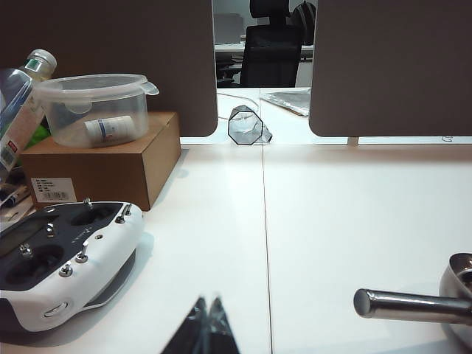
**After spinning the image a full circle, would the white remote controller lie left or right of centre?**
left

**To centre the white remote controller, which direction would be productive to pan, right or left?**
left

